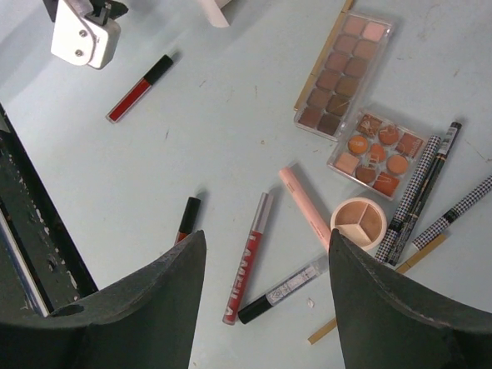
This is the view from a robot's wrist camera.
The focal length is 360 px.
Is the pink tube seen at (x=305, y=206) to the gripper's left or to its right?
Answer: To center on the pink tube seen at (x=305, y=206), the arm must translate right.
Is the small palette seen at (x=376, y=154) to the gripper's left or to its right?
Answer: To center on the small palette seen at (x=376, y=154), the arm must translate right.
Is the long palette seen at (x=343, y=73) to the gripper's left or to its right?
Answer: To center on the long palette seen at (x=343, y=73), the arm must translate right.
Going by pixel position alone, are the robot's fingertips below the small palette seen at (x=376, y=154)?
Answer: Yes.
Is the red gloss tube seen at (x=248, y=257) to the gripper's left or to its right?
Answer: To center on the red gloss tube seen at (x=248, y=257), the arm must translate left.
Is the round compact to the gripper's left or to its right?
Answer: To center on the round compact, the arm must translate right.
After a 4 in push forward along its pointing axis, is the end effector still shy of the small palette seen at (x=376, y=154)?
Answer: yes
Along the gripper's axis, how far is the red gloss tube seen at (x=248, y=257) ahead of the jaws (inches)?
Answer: The axial distance from the jaws to the red gloss tube seen at (x=248, y=257) is 3.7 in.
